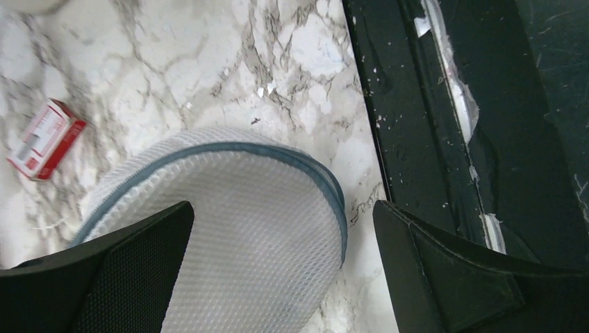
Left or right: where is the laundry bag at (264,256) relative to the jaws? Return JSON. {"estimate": "left"}
